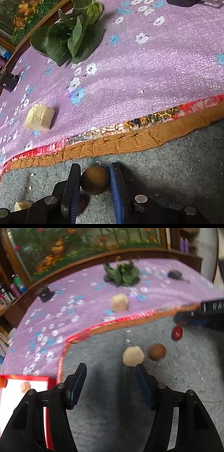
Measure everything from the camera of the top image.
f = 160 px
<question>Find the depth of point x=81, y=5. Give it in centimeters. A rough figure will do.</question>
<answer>approximately 23 cm</answer>
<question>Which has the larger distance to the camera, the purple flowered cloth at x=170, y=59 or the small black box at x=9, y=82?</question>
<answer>the small black box</answer>
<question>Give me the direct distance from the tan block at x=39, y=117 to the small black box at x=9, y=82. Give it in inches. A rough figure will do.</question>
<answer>approximately 14 in</answer>
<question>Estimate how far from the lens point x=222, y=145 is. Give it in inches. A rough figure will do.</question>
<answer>approximately 3 in</answer>
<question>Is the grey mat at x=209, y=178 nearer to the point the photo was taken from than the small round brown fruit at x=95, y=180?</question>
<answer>yes</answer>
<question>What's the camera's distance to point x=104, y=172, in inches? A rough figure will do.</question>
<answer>approximately 4 in</answer>
